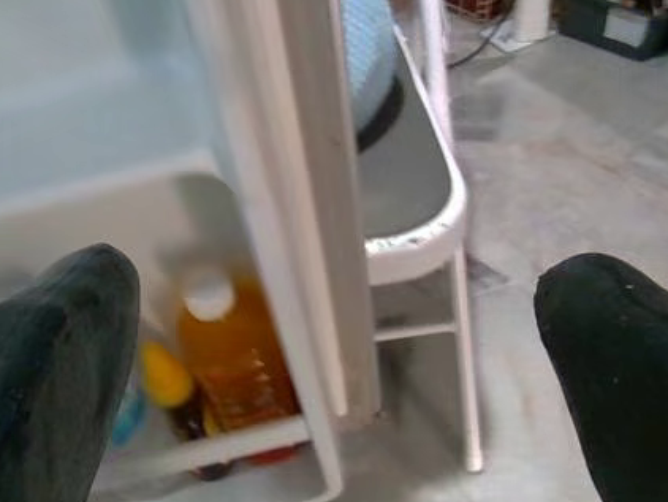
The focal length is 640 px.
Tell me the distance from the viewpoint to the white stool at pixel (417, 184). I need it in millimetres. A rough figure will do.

530

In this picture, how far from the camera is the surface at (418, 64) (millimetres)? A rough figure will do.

605

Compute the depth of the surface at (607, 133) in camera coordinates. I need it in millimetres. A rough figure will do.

1124

